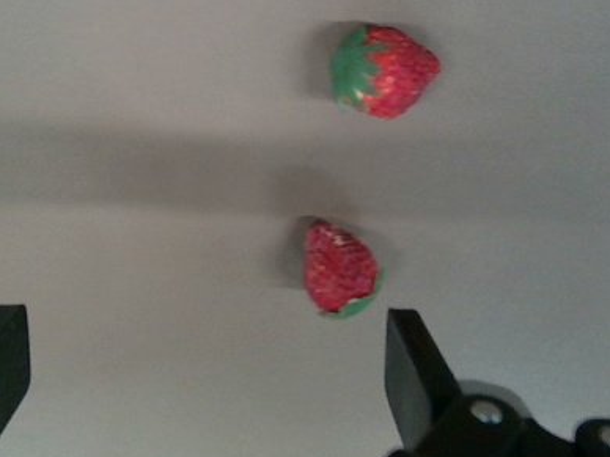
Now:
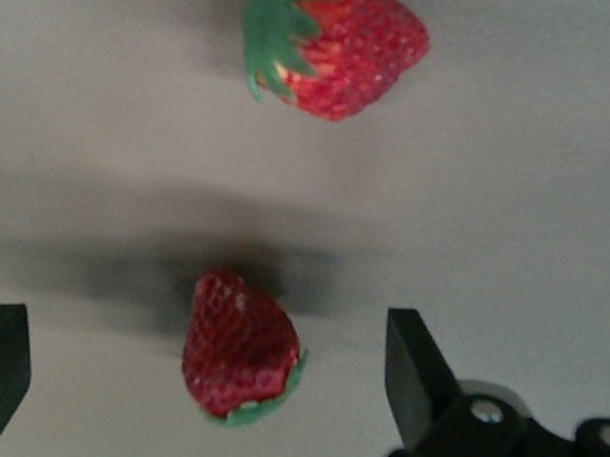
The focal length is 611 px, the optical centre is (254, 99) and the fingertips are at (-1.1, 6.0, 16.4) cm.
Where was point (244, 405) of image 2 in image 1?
[350, 301]
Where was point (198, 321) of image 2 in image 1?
[312, 254]
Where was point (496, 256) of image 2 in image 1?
[497, 194]
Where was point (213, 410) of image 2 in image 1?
[329, 307]
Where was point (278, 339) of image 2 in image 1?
[366, 261]
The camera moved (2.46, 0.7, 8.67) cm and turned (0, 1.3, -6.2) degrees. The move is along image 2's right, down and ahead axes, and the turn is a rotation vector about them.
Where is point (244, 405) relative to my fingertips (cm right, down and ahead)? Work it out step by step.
In image 1: (350, 301)
Lens distortion: small
Without the rotation = (350, 301) rotated by (0, -1.3, 6.2) degrees = (314, 309)
Shift in y = 309 - 405 = -96 px
Pixels from centre = 309 - 99 = 210 px
Depth = (focal length * move down - pixels from centre * move ahead) / shift = (611 * 0.7 - 210 * 8.67) / (-96) = (427.7 - 1820.7) / (-96) = -1393 / (-96) = 14.5 cm
Right of the camera = (x - centre x) * depth / focal length = (244 - 254) * 14.5 / 611 = -0.2 cm
Down from the camera = (y - centre y) * depth / focal length = (405 - 99) * 14.5 / 611 = 7.3 cm
Offset = (right, down, depth) - fingertips = (-0.2, 7.3, 14.5) - (-1.1, 6.0, 16.4) = (0.9, 1.3, -1.9) cm
Between the fingers? maybe
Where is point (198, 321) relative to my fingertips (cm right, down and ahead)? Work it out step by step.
In image 1: (312, 254)
Lens distortion: small
Without the rotation = (312, 254) rotated by (0, -1.3, 6.2) degrees = (281, 258)
Shift in x = 281 - 198 = 83 px
Pixels from centre = 281 - 254 = 27 px
Depth = (focal length * move right - pixels from centre * move ahead) / shift = (611 * 2.46 - 27 * 8.67) / 83 = (1503.06 - 234.09) / 83 = 1268.97 / 83 = 15.3 cm
Right of the camera = (x - centre x) * depth / focal length = (198 - 254) * 15.3 / 611 = -1.4 cm
Down from the camera = (y - centre y) * depth / focal length = (321 - 99) * 15.3 / 611 = 5.6 cm
Offset = (right, down, depth) - fingertips = (-1.4, 5.6, 15.3) - (-1.1, 6.0, 16.4) = (-0.3, -0.4, -1.1) cm
Between the fingers? yes
